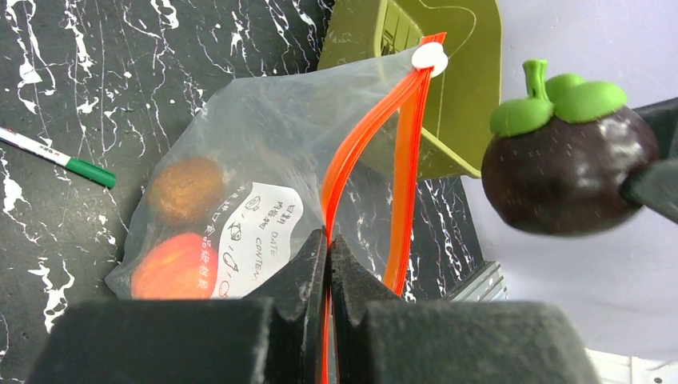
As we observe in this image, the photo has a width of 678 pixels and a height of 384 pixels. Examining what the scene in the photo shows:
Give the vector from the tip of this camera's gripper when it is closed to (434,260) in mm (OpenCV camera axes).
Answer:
(192, 103, 495)

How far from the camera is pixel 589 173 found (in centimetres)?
11.9

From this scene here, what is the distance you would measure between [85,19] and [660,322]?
942 mm

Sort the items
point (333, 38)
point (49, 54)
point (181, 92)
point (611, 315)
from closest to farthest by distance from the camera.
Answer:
point (49, 54)
point (181, 92)
point (333, 38)
point (611, 315)

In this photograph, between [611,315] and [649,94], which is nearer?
[649,94]

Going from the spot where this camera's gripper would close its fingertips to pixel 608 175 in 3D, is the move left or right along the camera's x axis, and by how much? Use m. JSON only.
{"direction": "right", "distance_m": 0.098}

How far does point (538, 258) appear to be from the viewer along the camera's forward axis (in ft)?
2.353

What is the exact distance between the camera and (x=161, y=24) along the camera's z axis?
38.5 cm

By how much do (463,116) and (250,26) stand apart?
1.193 ft

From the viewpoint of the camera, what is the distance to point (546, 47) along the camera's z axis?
23.99 inches

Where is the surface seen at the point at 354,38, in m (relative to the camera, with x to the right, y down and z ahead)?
(0.026, -0.189, 0.415)

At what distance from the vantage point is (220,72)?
0.422 metres

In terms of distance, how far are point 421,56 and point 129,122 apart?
314 mm

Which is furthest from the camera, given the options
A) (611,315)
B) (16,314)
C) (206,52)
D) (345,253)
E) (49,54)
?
(611,315)

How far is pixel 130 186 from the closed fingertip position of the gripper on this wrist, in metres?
0.277

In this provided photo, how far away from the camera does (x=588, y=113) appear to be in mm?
122

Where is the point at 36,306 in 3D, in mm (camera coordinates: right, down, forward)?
(-246, 92, 283)

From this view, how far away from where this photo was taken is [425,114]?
64.5cm

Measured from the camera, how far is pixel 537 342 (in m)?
0.031

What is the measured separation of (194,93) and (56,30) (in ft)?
0.432

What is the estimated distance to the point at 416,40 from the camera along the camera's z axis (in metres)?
0.674

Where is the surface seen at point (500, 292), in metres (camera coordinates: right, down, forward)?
(0.381, 0.221, 0.781)

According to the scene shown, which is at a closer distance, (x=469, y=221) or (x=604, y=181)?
(x=604, y=181)

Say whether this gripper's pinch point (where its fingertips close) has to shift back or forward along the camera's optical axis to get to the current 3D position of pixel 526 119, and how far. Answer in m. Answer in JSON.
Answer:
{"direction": "back", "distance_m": 0.018}

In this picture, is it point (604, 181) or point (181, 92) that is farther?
point (181, 92)

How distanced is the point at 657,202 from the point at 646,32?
1.949ft

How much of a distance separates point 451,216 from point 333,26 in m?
0.428
